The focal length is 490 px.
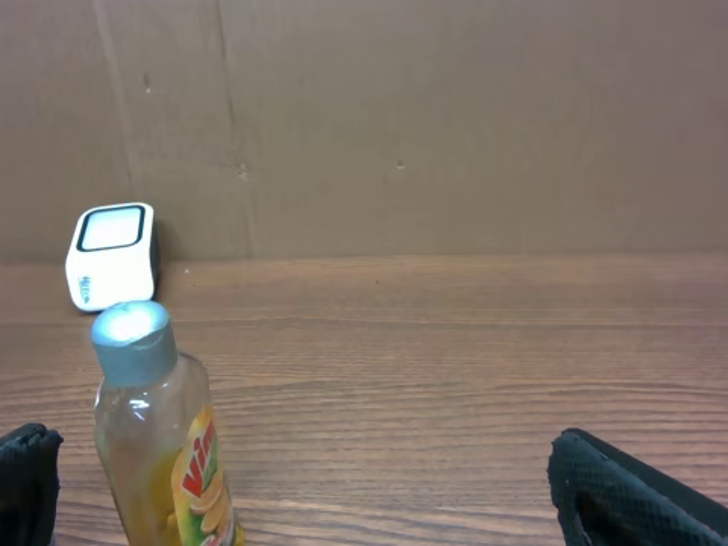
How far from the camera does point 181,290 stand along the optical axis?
0.570 meters

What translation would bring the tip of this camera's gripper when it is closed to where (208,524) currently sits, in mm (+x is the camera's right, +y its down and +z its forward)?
(-62, 81, 125)

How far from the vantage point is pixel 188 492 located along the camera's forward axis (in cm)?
20.7

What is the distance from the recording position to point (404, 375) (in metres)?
0.418

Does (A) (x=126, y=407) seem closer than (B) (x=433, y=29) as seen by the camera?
Yes

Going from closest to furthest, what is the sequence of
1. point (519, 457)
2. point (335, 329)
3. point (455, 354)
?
point (519, 457) < point (455, 354) < point (335, 329)

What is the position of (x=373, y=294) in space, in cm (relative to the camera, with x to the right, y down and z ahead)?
(0.9, 2.4, 54.9)

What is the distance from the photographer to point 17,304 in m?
0.548

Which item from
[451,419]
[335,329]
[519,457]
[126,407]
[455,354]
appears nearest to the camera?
[126,407]

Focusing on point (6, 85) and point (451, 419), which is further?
point (6, 85)

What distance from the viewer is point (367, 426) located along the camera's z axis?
0.364 metres

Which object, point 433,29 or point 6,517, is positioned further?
point 433,29

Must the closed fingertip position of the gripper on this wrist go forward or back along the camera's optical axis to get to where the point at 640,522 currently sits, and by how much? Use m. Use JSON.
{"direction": "back", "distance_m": 0.020}

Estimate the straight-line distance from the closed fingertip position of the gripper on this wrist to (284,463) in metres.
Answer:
0.260

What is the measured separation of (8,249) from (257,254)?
370 millimetres

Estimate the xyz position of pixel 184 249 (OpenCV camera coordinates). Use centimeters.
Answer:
(-24.5, -3.2, 65.0)

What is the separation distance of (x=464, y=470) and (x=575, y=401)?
0.116 m

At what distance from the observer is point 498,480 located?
320mm

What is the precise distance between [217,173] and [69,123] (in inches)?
7.74

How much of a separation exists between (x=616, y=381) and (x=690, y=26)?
375 millimetres

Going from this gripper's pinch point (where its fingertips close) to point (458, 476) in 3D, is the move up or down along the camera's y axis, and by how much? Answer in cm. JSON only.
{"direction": "down", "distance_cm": 9.6}

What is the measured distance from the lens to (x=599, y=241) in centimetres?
62.8

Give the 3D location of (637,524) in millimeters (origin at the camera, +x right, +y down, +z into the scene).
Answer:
(40, 37, 76)

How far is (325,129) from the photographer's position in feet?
1.889

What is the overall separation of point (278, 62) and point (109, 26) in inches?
7.79

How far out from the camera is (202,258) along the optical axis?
65.5 cm

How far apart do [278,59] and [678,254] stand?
1.717 feet
